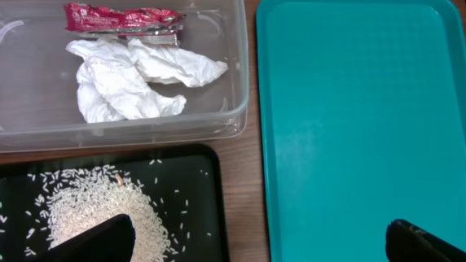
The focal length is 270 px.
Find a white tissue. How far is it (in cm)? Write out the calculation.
Location: (169, 65)
Endpoints: (132, 58), (218, 76)
Size in the image = sqrt((218 - 132)**2 + (76 - 58)**2) = 88 px
True size ~ 9.7 cm
Depth = focal length * true size / size in the image = 270 * 9.7 / 88 = 29.8 cm
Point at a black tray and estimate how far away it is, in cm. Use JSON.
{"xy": [187, 172], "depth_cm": 32.3}
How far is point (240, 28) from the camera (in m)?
0.259
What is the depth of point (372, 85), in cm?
37.0
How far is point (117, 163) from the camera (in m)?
0.315
